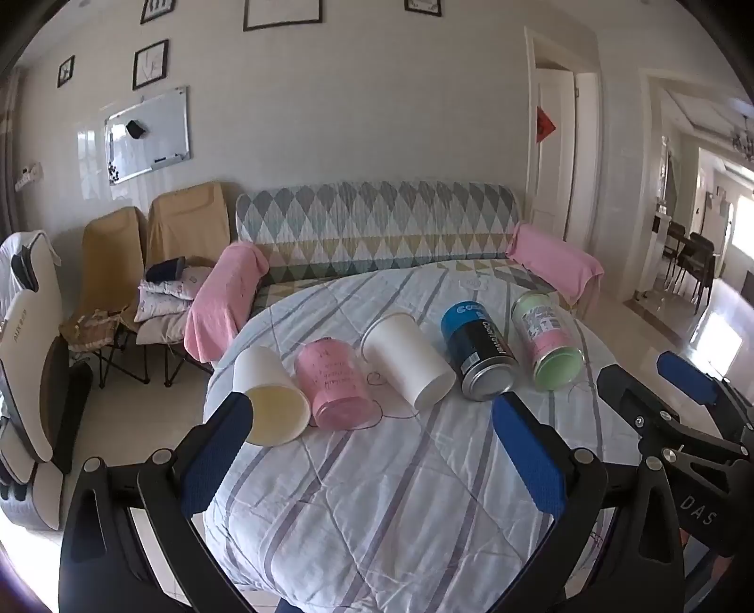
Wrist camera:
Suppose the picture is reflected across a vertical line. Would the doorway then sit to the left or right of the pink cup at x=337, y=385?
Left.
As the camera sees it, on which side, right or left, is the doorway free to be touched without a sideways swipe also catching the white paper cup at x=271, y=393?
Right.
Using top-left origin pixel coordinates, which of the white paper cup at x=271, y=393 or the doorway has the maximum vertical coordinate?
The white paper cup.
